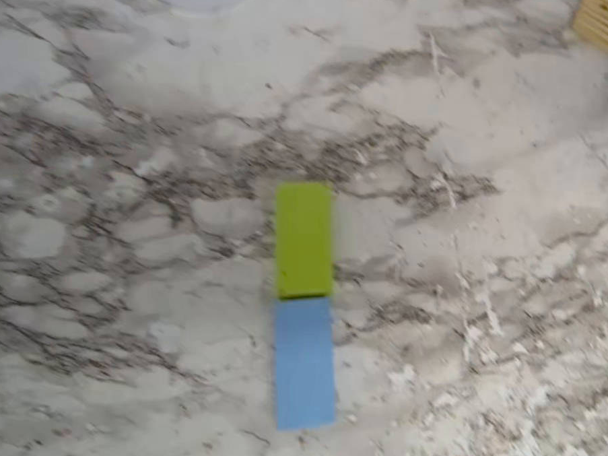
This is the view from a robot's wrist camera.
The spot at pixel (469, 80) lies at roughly 0.30 m from the camera.
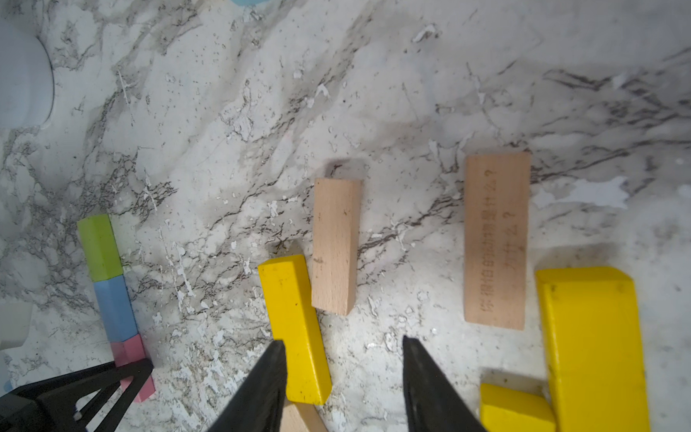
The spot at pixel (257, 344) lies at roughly 0.21 m from the camera.
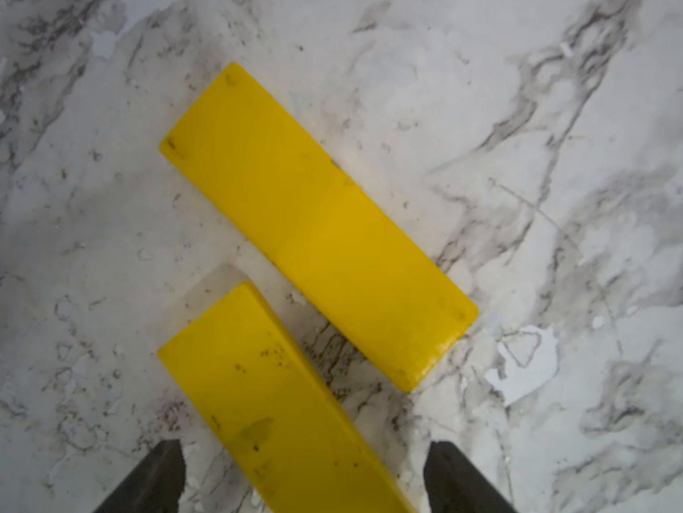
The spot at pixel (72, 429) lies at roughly 0.10 m from the camera.
